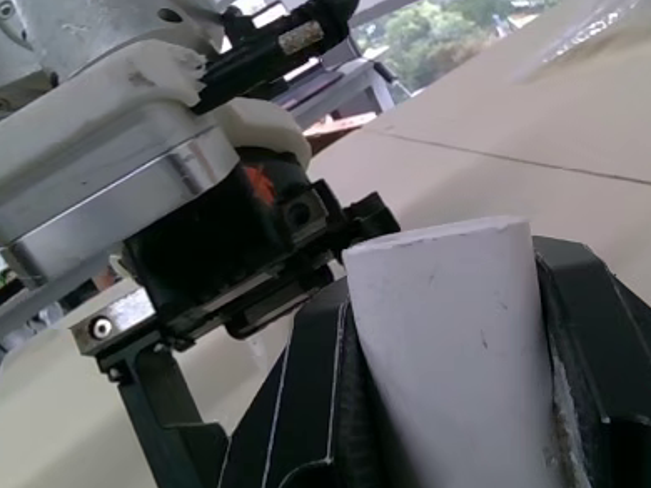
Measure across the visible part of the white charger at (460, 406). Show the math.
Actual size ≈ 1.9 cm
Opposite edges: (389, 417), (551, 393)
Size in pixels = √((551 - 389)² + (417 - 393)²) = 164 px
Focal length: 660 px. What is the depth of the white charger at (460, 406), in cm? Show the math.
Distance = focal length × actual size / size in pixels = 660 × 1.9 / 164 = 7.6 cm
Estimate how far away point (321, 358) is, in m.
0.074
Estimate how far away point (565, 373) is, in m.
0.070
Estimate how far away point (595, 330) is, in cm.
6.8
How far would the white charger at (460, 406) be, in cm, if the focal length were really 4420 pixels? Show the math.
Distance = focal length × actual size / size in pixels = 4420 × 1.9 / 164 = 51.2 cm
